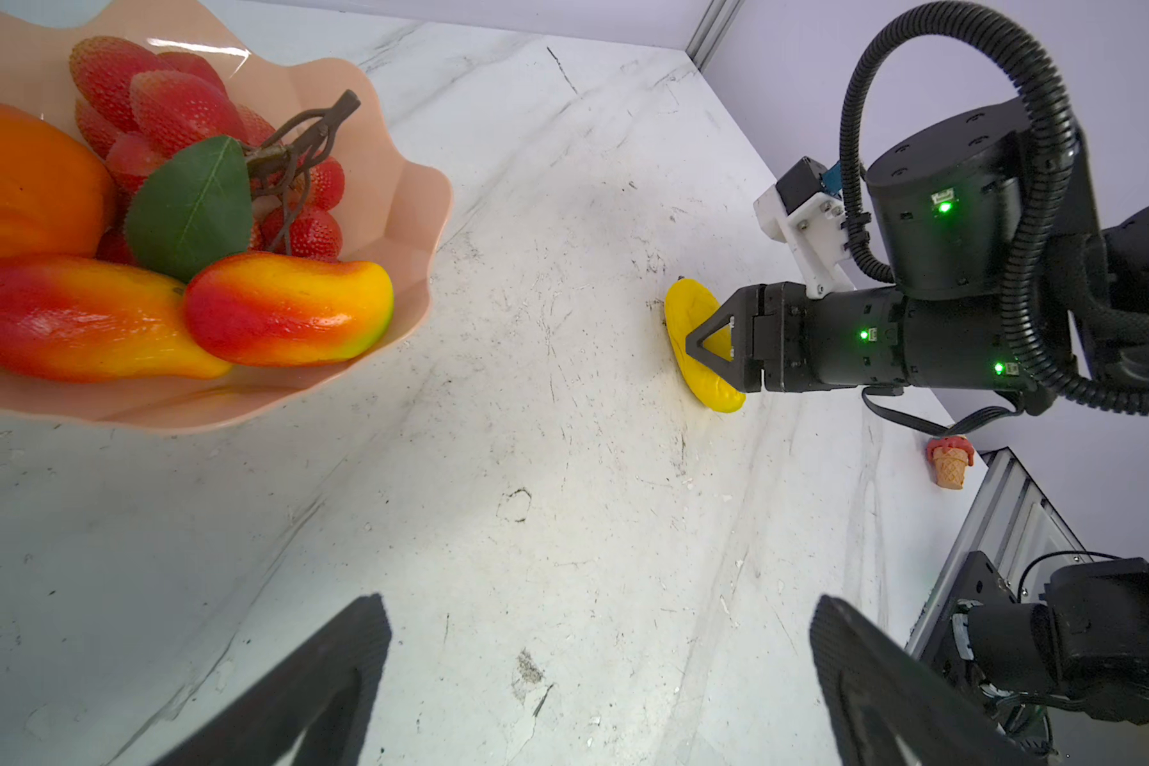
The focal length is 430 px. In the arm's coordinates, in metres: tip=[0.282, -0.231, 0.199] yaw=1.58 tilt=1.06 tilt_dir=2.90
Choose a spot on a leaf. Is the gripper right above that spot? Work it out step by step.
Leaf: pixel (189, 214)
Spot straight below the gripper: (466, 648)
Error right in the image ~ -0.157 m
Error up in the image ~ 0.152 m
Image right, in the arm's axes = (cos(yaw), sin(yaw)) = (cos(1.58), sin(1.58)) = (-0.009, 1.000)
Image up, in the arm's axes = (-sin(yaw), cos(yaw)) = (-1.000, -0.009)
Move = error right * image right + error up * image up = -0.157 * (-0.009, 1.000) + 0.152 * (-1.000, -0.009) = (-0.151, -0.158) m
Goal = tip + move = (0.282, -0.231) + (-0.151, -0.158) = (0.131, -0.389) m
Length of the move = sqrt((-0.151)**2 + (-0.158)**2) = 0.219 m
Lined up (within 0.02 m)? 0.219 >= 0.02, so no
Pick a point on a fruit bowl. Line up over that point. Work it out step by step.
Fruit bowl: pixel (394, 209)
Spot straight below the gripper: (466, 648)
Error right in the image ~ -0.091 m
Error up in the image ~ 0.237 m
Image right, in the arm's axes = (cos(yaw), sin(yaw)) = (cos(1.58), sin(1.58)) = (-0.009, 1.000)
Image up, in the arm's axes = (-sin(yaw), cos(yaw)) = (-1.000, -0.009)
Move = error right * image right + error up * image up = -0.091 * (-0.009, 1.000) + 0.237 * (-1.000, -0.009) = (-0.236, -0.093) m
Goal = tip + move = (0.282, -0.231) + (-0.236, -0.093) = (0.046, -0.324) m
Length of the move = sqrt((-0.236)**2 + (-0.093)**2) = 0.254 m
Already lined up (within 0.02 m)? 0.254 >= 0.02, so no
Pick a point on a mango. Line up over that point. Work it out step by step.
Mango: pixel (275, 310)
Spot straight below the gripper: (466, 648)
Error right in the image ~ -0.112 m
Error up in the image ~ 0.115 m
Image right, in the arm's axes = (cos(yaw), sin(yaw)) = (cos(1.58), sin(1.58)) = (-0.009, 1.000)
Image up, in the arm's axes = (-sin(yaw), cos(yaw)) = (-1.000, -0.009)
Move = error right * image right + error up * image up = -0.112 * (-0.009, 1.000) + 0.115 * (-1.000, -0.009) = (-0.114, -0.113) m
Goal = tip + move = (0.282, -0.231) + (-0.114, -0.113) = (0.168, -0.344) m
Length of the move = sqrt((-0.114)**2 + (-0.113)**2) = 0.161 m
Already lined up (within 0.02 m)? 0.161 >= 0.02, so no
